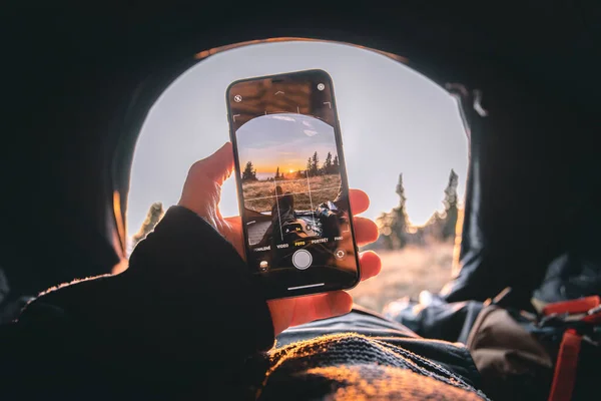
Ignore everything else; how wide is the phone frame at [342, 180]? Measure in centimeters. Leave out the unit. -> 7.1
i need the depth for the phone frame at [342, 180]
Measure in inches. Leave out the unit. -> 13.4
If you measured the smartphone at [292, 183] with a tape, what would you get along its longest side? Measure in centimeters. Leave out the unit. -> 14.1
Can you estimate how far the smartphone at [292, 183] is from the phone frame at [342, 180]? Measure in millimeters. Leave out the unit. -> 32
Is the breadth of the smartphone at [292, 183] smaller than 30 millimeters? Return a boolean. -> false
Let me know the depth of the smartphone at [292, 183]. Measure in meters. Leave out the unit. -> 0.338
